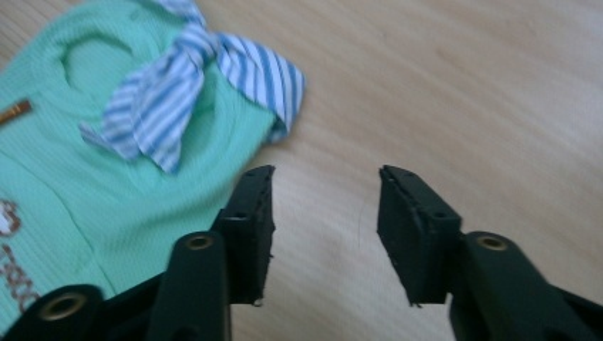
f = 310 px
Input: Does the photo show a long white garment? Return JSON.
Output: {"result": false}
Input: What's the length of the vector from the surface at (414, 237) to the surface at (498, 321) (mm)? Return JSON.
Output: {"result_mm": 27}
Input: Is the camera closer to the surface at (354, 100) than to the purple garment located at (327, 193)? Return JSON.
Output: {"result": null}
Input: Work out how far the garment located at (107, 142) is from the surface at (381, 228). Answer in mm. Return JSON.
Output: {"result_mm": 150}
